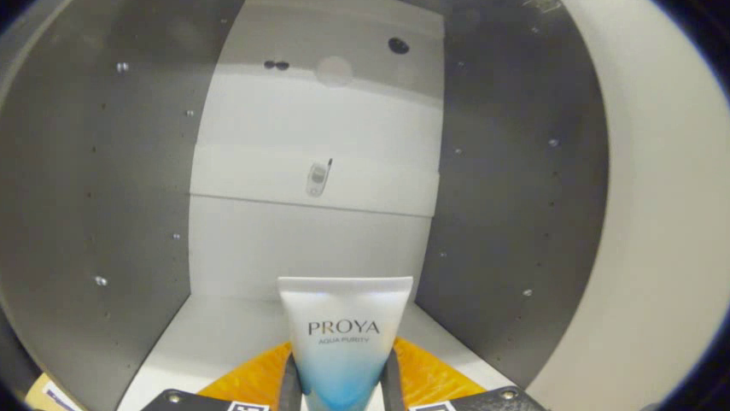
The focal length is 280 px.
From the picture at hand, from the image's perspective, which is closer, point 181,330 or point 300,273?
point 181,330

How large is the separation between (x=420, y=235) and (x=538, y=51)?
367mm

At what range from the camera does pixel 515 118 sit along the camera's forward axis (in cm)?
28.9

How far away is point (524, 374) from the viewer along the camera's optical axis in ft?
0.679

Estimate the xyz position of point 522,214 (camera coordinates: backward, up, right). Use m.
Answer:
(-0.274, -0.011, 0.180)

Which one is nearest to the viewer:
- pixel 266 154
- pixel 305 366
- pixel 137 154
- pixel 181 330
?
pixel 305 366

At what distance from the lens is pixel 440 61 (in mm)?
436

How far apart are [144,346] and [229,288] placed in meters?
0.192

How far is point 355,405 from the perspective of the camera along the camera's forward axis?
9.4 centimetres

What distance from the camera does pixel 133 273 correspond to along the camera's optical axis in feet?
0.596

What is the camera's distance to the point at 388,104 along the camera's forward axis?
16.29 inches

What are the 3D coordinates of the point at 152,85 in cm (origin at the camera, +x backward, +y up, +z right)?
(-17.2, 12.9, -19.3)

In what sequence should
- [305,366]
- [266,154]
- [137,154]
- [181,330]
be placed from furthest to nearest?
[266,154] > [181,330] > [137,154] > [305,366]

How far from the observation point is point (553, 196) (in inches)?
9.18

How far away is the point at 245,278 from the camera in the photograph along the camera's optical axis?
37.5cm

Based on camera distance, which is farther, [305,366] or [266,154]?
[266,154]

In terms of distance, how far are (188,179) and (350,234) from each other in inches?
10.19

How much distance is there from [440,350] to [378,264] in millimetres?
186

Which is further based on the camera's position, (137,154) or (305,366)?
(137,154)

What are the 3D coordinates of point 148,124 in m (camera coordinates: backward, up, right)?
(-0.186, 0.089, -0.201)

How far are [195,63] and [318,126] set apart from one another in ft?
0.680

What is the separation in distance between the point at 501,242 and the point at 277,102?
1.225 ft

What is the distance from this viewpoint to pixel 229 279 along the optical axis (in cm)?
36.8
